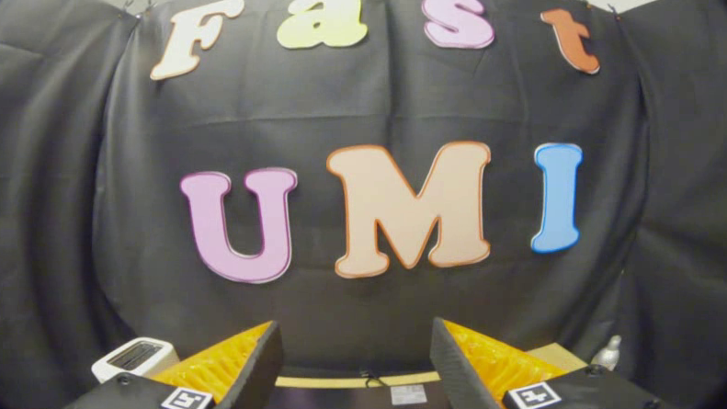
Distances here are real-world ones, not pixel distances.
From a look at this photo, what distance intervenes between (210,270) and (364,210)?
39.1cm

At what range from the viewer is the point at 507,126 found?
62.1 centimetres

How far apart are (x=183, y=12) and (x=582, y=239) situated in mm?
1381

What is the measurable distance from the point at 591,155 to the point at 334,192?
68.5 cm

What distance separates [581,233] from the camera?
639mm

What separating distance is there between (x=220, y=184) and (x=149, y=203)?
0.720ft

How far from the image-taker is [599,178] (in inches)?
25.00

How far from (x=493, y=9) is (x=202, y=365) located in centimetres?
97.5

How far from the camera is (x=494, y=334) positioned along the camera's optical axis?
639 mm

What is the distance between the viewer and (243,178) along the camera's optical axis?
0.614 meters

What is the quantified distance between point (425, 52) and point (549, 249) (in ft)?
2.035

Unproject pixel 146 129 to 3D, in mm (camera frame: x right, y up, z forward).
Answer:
(-561, 225, 609)

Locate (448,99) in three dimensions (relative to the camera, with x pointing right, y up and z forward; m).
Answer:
(0.190, 0.268, 0.617)

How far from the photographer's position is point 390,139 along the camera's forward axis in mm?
615

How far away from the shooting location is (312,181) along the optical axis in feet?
2.012

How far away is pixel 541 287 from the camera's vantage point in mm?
639

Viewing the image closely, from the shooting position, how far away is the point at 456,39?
2.038ft

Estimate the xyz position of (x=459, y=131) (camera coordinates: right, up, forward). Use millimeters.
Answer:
(208, 182, 617)
